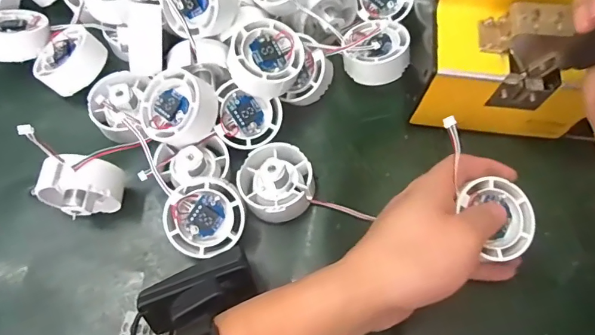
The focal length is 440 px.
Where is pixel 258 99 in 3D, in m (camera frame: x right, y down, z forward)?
(-0.030, -0.053, 0.336)

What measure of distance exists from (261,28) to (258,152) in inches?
3.63

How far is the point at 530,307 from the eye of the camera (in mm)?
305

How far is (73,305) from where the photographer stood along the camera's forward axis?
0.305 metres

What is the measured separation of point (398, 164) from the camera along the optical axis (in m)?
0.351

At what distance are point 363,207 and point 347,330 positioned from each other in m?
0.119

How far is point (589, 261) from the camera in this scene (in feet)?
1.064

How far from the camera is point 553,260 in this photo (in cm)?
32.0

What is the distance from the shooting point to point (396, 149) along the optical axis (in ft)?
1.175

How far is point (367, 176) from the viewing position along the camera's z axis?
347 millimetres

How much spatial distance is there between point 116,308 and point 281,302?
136mm

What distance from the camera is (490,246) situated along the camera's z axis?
0.940 feet

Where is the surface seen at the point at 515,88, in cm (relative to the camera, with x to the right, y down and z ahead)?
(14.9, -5.4, 30.1)

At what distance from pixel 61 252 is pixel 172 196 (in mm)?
99

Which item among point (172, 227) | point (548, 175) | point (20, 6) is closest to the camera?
point (172, 227)

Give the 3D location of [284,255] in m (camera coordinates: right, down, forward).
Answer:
(-0.010, 0.064, 0.318)

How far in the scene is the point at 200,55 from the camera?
0.331 m

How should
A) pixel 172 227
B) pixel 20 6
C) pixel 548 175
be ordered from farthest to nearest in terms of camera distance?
1. pixel 20 6
2. pixel 548 175
3. pixel 172 227

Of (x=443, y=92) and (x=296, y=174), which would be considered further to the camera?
(x=443, y=92)

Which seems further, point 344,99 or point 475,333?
point 344,99

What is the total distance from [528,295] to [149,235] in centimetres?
27.6

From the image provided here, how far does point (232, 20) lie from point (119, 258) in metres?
0.195

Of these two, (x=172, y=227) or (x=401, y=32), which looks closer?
(x=172, y=227)
